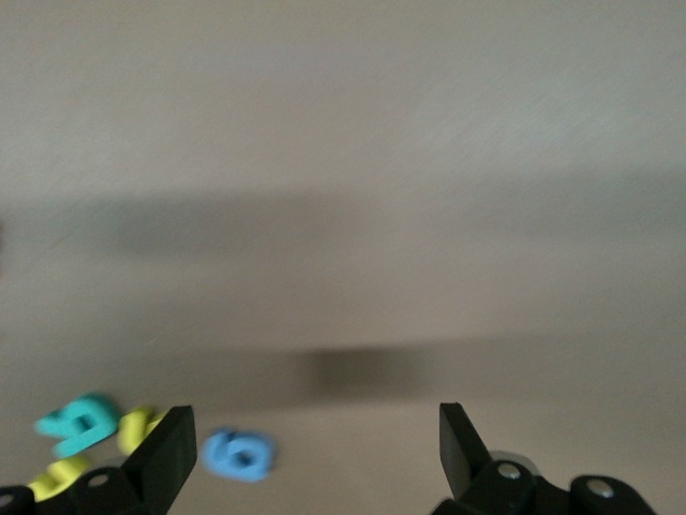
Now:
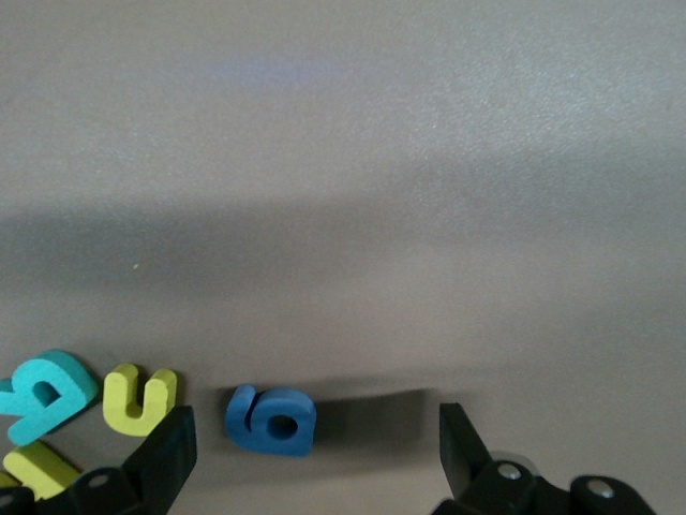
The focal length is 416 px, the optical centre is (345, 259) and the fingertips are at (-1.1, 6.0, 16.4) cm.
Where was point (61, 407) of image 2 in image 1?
[94, 433]
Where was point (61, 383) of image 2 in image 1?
[94, 417]
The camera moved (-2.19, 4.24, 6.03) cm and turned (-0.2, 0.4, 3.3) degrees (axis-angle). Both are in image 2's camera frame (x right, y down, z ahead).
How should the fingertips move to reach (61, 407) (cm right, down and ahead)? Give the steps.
Match in image 1: (94, 433)
Lens distortion: small
With the camera's turn undone = (94, 433) rotated by (0.2, -0.4, -3.3) degrees = (101, 446)
Shift in x = 101 − 61 = 40 px
Pixels from centre = 101 − 345 = -244 px
Depth = (focal length × move right − pixels from centre × move ahead) ÷ shift = (416 × (-2.19) − (-244) × 6.03) ÷ 40 = (-911.04 − (-1471.32)) ÷ 40 = 560.28 ÷ 40 = 14.0 cm
Right of the camera = (x − centre x) × depth ÷ focal length = (61 − 345) × 14.0 ÷ 416 = -9.6 cm
Down from the camera = (y − centre y) × depth ÷ focal length = (407 − 259) × 14.0 ÷ 416 = 5.0 cm
From the fingertips = (right, down, depth) − fingertips = (-9.6, 5.0, 14.0) − (-1.1, 6.0, 16.4) = (-8.5, -1.0, -2.4) cm
Between the fingers? no
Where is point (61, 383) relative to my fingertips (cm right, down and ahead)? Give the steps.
Match in image 1: (94, 417)
Lens distortion: small
With the camera's turn undone = (94, 417) rotated by (0.2, -0.4, -3.3) degrees = (100, 430)
Shift in y = 430 − 383 = 47 px
Pixels from centre = 430 − 259 = 171 px
Depth = (focal length × move down − pixels from centre × move ahead) ÷ shift = (416 × 4.24 − 171 × 6.03) ÷ 47 = (1763.84 − 1031.13) ÷ 47 = 732.71 ÷ 47 = 15.6 cm
Right of the camera = (x − centre x) × depth ÷ focal length = (61 − 345) × 15.6 ÷ 416 = -10.6 cm
Down from the camera = (y − centre y) × depth ÷ focal length = (383 − 259) × 15.6 ÷ 416 = 4.6 cm
From the fingertips = (right, down, depth) − fingertips = (-10.6, 4.6, 15.6) − (-1.1, 6.0, 16.4) = (-9.5, -1.4, -0.8) cm
Between the fingers? no
